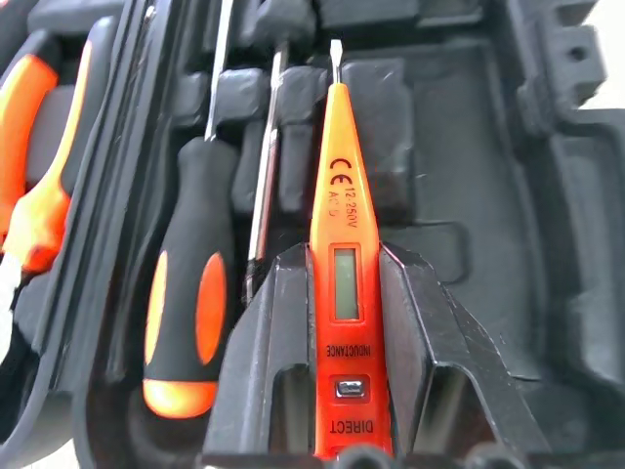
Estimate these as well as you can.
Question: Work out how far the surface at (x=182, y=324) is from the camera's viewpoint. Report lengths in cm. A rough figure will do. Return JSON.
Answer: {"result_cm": 10}

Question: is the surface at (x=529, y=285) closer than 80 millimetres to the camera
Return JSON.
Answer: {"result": false}

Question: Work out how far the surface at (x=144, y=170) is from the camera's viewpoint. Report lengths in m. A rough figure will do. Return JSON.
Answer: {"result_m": 0.13}

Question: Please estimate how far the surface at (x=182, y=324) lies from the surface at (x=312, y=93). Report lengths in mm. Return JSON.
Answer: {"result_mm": 81}

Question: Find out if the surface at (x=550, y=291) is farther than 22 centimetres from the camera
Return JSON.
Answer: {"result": false}

